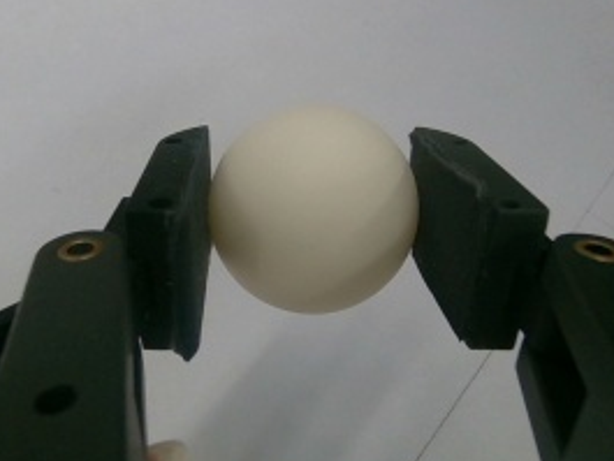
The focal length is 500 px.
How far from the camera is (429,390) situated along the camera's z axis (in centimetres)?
17.6

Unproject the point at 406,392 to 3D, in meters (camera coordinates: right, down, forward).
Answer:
(0.033, 0.055, 0.174)

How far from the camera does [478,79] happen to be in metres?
0.25

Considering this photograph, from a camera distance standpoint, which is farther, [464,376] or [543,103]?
[543,103]

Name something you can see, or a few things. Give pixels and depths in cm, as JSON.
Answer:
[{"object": "cream ball", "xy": [313, 209], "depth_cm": 9.1}]

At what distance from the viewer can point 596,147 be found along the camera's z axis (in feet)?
0.79

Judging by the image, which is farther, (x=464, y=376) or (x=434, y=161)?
(x=464, y=376)

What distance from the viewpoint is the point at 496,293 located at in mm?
87

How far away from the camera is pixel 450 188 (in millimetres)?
94

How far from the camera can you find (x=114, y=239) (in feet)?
0.26

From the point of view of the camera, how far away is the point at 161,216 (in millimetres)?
78

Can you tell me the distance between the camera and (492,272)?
0.280ft

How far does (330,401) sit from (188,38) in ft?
0.58

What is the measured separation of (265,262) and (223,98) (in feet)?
0.48

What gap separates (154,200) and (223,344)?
0.10 meters

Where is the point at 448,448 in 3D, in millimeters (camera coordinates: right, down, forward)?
(45, 70, 167)

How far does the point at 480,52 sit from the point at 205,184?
0.21 metres

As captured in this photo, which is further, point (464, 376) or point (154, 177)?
point (464, 376)
